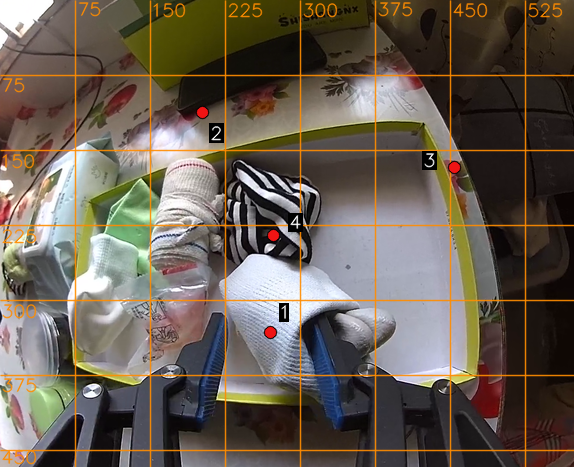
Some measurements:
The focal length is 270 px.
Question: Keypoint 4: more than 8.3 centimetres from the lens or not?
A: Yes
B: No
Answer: A

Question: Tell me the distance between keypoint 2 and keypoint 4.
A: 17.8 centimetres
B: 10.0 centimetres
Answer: A

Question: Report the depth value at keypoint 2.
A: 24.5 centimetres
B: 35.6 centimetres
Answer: A

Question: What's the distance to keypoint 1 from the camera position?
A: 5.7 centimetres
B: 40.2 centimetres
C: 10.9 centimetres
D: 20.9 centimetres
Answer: C

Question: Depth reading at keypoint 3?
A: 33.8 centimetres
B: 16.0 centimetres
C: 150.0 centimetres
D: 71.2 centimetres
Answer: B

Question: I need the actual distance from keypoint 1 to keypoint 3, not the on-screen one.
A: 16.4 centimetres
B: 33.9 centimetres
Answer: A

